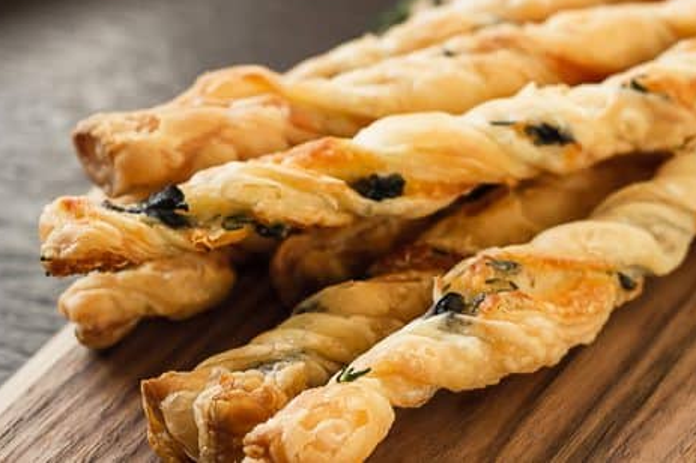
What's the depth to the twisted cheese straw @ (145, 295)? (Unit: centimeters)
50.5 centimeters.
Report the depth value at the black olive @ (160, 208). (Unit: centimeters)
Approximately 48.0 centimeters.
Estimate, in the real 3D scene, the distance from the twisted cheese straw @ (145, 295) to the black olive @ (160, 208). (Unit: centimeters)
Looks like 3.4 centimeters.
